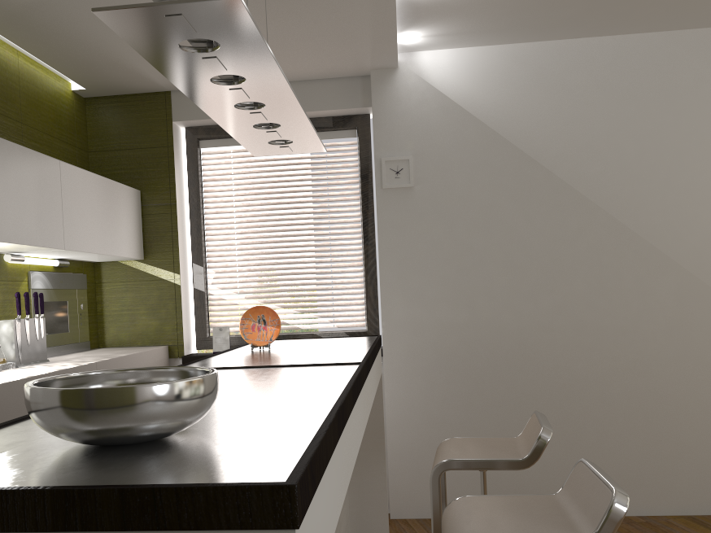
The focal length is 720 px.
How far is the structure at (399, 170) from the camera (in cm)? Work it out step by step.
Edges: (381, 172), (414, 173)
Real span ≈ 19.0 cm
Span in pixels = √((414 − 381)² + (173 − 172)²) = 33 px
Distance from the camera = focal length × real span ÷ span in pixels = 720 × 19.0 ÷ 33 = 414.5 cm
